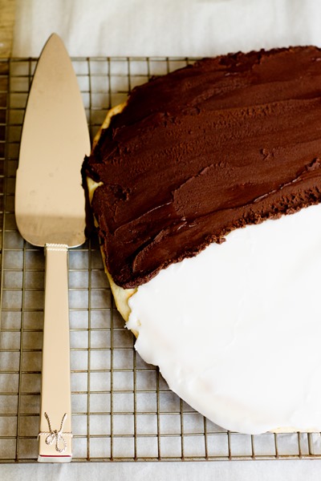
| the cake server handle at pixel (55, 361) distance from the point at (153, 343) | 0.059 meters |
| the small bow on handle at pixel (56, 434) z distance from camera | 0.507 meters |
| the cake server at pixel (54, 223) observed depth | 0.560 meters |
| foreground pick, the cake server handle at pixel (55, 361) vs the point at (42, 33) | the cake server handle at pixel (55, 361) |
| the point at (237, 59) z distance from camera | 0.594 meters |
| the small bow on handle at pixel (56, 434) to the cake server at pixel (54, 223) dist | 0.132 meters |
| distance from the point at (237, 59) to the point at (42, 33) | 0.154 meters |
